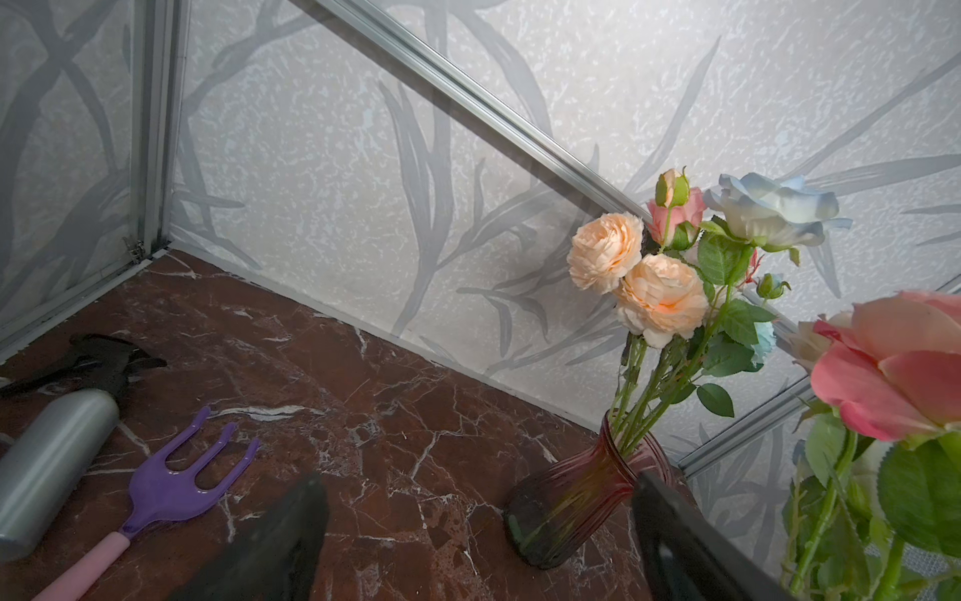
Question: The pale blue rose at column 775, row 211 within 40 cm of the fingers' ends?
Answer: yes

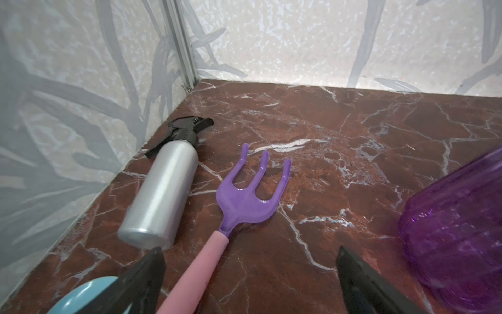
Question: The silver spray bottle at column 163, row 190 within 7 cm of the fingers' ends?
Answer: no

